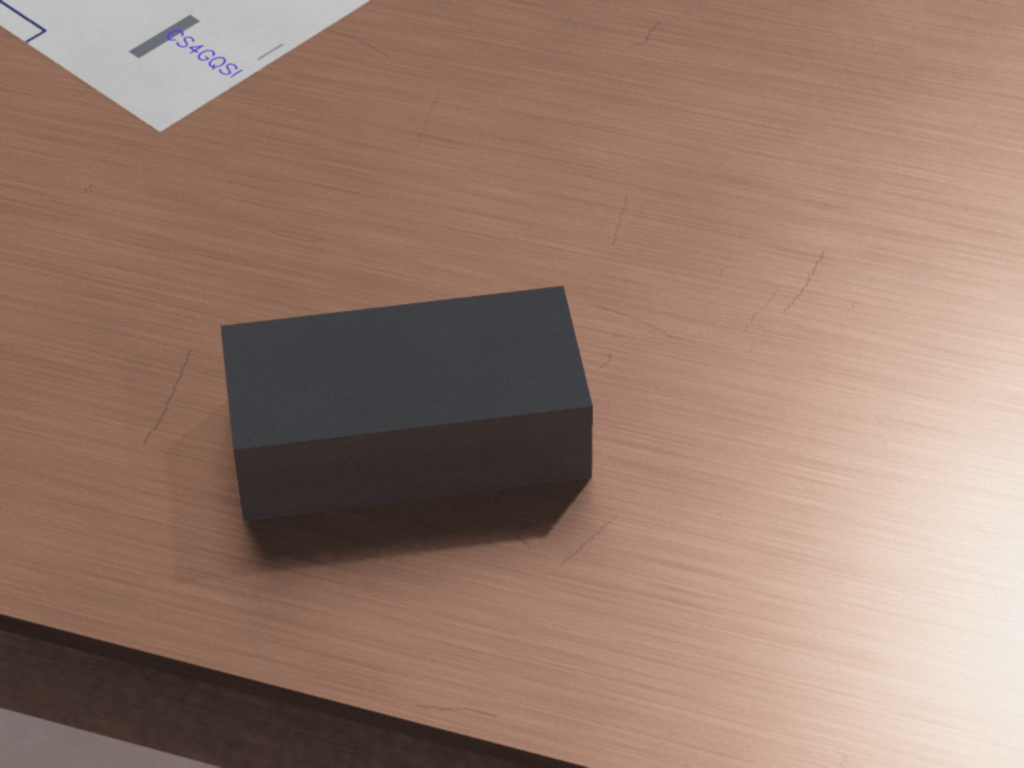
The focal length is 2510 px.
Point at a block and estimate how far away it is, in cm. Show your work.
Location: (406, 402)
Edge pixels: (230, 423), (586, 381)
Apparent span = sqrt((586 - 230)^2 + (423 - 381)^2) = 358 px
Physical span: about 6.8 cm
Depth = focal length * physical span / apparent span = 2510 * 6.8 / 358 = 47.7 cm
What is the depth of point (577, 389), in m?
0.476
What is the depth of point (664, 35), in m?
0.584
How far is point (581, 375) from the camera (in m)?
0.479
